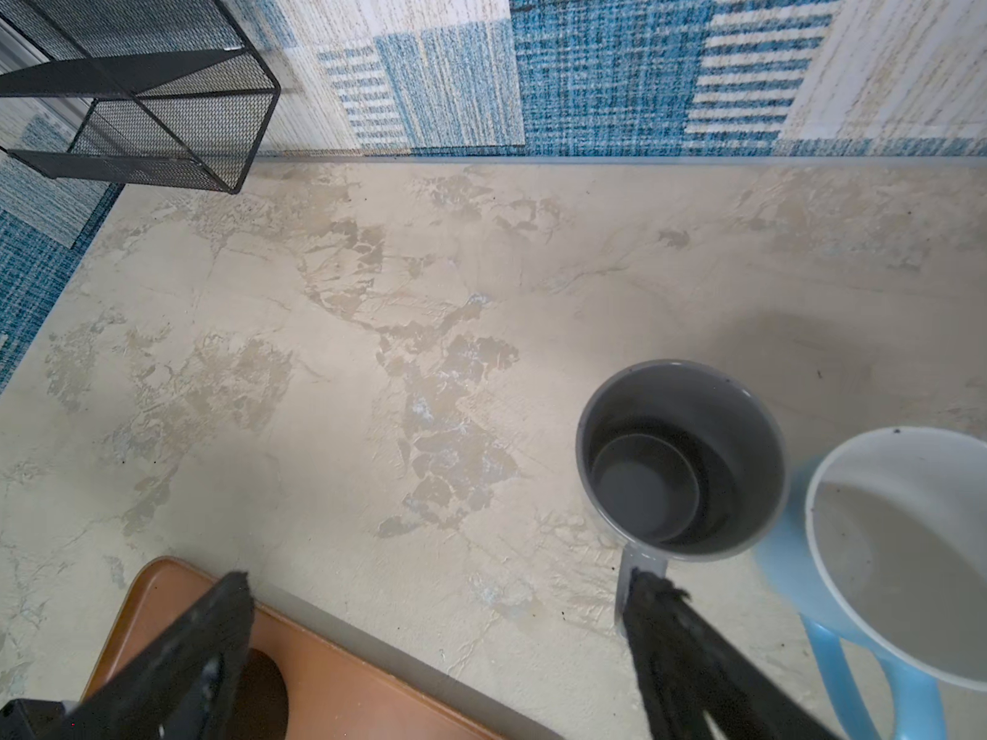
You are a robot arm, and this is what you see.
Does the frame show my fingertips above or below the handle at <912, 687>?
above
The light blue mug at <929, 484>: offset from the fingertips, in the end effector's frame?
right 9.0 inches, down 1.8 inches and forward 3.3 inches
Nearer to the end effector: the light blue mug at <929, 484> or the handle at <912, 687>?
the handle
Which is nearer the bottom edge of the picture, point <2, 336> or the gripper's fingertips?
the gripper's fingertips
